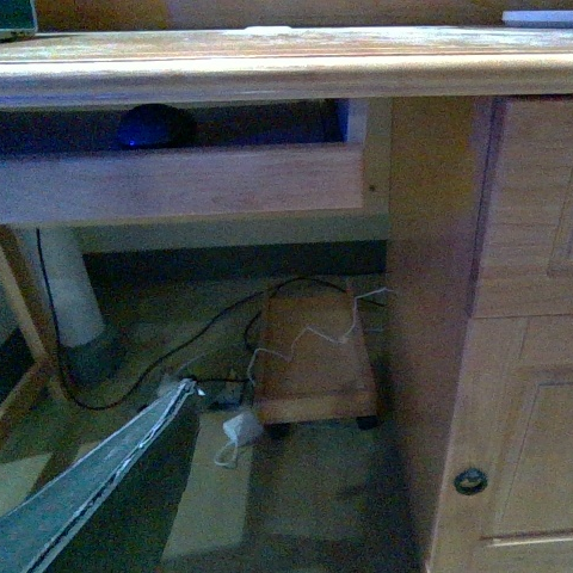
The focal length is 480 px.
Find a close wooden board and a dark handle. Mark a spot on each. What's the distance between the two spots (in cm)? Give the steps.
Close wooden board: at (202, 182), depth ≈ 33.9 cm
Dark handle: at (470, 482), depth ≈ 58.6 cm
Offset in the image plane ≈ 40.5 cm
Depth offset = 58.6 - 33.9 = 24.7 cm
Distance = √(offset in the image plane² + depth offset²) = √(40.5² + 24.7²) = 47.4 cm
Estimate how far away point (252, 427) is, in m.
1.05
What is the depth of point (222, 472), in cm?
96.3
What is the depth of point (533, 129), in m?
0.35
